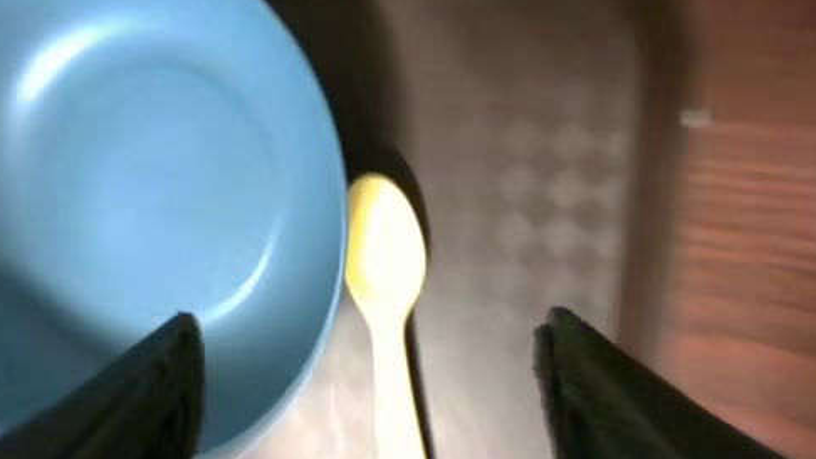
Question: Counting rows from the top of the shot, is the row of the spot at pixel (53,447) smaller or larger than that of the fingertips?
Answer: larger

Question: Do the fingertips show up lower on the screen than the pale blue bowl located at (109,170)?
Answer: yes

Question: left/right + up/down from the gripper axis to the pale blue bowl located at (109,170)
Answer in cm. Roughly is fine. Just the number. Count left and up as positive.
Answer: [11, -4]

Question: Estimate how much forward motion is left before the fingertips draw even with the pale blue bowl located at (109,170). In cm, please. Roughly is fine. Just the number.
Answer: 15

